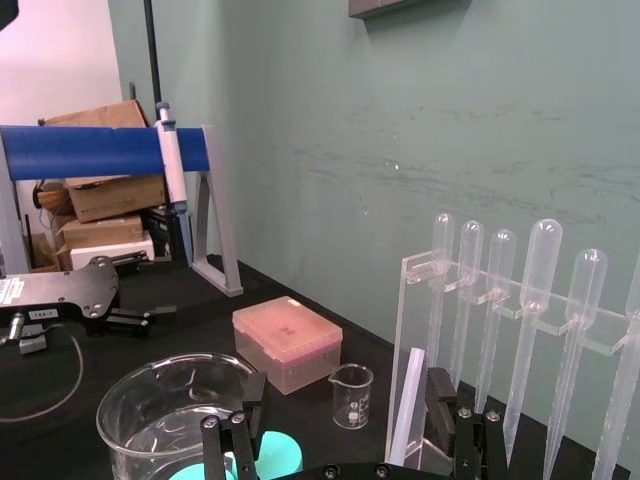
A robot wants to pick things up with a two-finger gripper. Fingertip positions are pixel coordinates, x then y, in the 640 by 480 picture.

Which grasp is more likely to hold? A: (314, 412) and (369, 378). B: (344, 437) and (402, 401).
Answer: A

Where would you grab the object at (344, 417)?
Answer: [[318, 396], [381, 401]]

